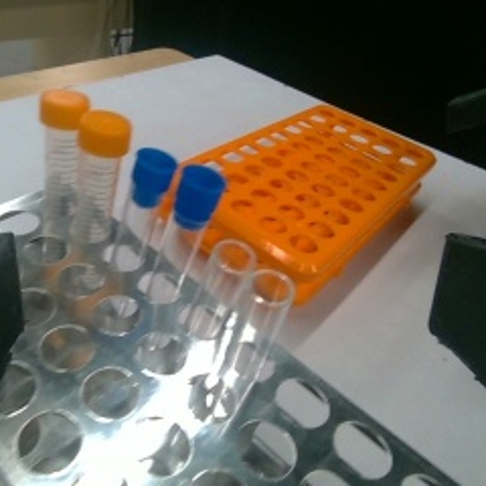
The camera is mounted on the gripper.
Which way should the orange cap at x=104, y=126 slide to reach the farther side edge of the photo, left or right? Answer: right
For someone facing the lens head-on, which arm, left or right, could reach the orange cap at x=104, y=126 without crossing their body? Answer: right
